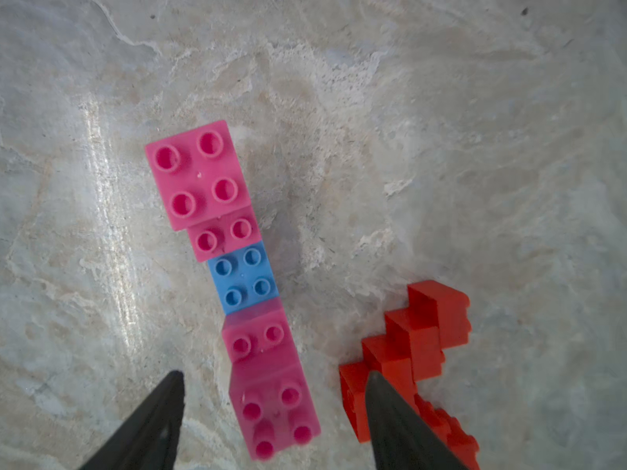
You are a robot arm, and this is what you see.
How far is it from the pink-and-blue strip at (x=242, y=281) over to the point at (x=365, y=244)? I need it in cm.
roughly 9.4 centimetres
Using depth, how far is the point at (x=356, y=76) from the point at (x=126, y=73)? I need it in cm.
roughly 14.5 centimetres
Give the depth of the point at (x=511, y=46) relative to the camera. I need it in cm.
roughly 20.2 centimetres
I need to know: is the pink-and-blue strip at (x=242, y=281) nearer the camera than the point at (x=401, y=257) is? Answer yes or no.
yes
What distance is the point at (x=424, y=311) from the camera at? I need it in cm.
roughly 18.9 centimetres
What depth would a depth sensor at the camera report for the point at (x=356, y=76)? I need it in cm.
roughly 18.0 centimetres
What is the true 3D distance from the point at (x=115, y=287) to the point at (x=401, y=257)? I need it in cm.
roughly 19.9 centimetres
What's the depth to the point at (x=126, y=73)? I need it in cm.
roughly 14.9 centimetres
